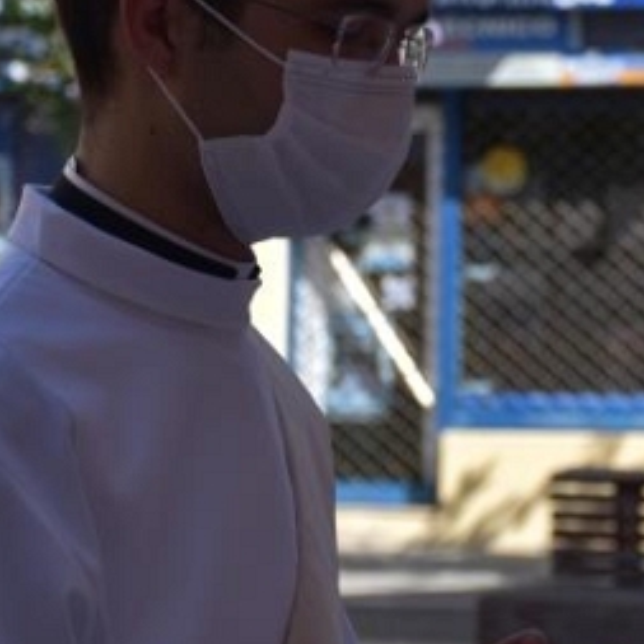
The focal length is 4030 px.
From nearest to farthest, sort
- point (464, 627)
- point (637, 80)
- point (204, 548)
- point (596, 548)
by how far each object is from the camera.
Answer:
point (204, 548) → point (596, 548) → point (464, 627) → point (637, 80)

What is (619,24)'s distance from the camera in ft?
80.3

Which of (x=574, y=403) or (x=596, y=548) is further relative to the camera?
(x=574, y=403)

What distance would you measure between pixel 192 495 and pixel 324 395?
22421 millimetres

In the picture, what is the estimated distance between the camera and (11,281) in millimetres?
2922

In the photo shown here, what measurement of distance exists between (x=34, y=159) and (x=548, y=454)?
13.5 feet

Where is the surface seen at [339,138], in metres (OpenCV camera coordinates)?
(0.01, -0.14, 3.10)

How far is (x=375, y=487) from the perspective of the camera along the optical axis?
2508cm

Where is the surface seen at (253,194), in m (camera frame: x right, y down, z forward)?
(-0.05, -0.09, 3.01)

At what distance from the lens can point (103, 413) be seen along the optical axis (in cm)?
282

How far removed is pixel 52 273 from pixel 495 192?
21927 millimetres

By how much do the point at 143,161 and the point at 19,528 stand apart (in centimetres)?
42

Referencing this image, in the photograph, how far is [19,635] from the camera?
265cm

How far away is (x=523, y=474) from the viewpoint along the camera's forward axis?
79.7ft

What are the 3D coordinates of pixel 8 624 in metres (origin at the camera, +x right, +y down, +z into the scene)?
(-0.20, 0.20, 2.65)

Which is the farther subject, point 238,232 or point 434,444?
point 434,444

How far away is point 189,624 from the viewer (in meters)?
2.82

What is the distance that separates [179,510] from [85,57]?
403mm

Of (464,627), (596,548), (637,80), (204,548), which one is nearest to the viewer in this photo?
(204,548)

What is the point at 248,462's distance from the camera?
9.62 ft

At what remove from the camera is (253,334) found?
307 centimetres

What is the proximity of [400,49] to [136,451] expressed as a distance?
18.6 inches

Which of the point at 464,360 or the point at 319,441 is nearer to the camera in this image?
the point at 319,441
